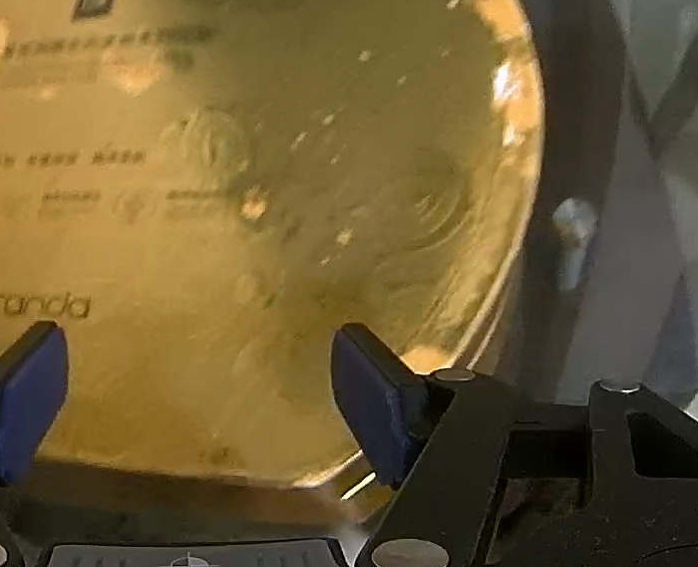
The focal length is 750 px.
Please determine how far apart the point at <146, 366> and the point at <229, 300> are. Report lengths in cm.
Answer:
The estimated distance from the point at <229, 300> to the point at <146, 366> is 3.4 cm.
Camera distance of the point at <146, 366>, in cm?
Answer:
The z-distance from the camera to the point at <146, 366> is 23.1 cm.
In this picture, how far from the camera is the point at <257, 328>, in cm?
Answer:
The z-distance from the camera to the point at <257, 328> is 23.2 cm.
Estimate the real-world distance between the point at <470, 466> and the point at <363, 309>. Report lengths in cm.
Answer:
Straight-line distance, the point at <470, 466> to the point at <363, 309>: 15.1 cm.
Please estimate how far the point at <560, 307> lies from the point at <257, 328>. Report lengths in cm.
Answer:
The estimated distance from the point at <257, 328> to the point at <560, 307> is 18.9 cm.
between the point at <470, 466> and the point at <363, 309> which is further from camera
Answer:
Depth comparison of the point at <470, 466> and the point at <363, 309>: the farther is the point at <363, 309>.
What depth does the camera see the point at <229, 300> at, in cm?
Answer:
The point at <229, 300> appears at a camera distance of 23.7 cm.
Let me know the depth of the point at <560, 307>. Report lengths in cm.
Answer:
Seen from the camera, the point at <560, 307> lies at a depth of 36.5 cm.
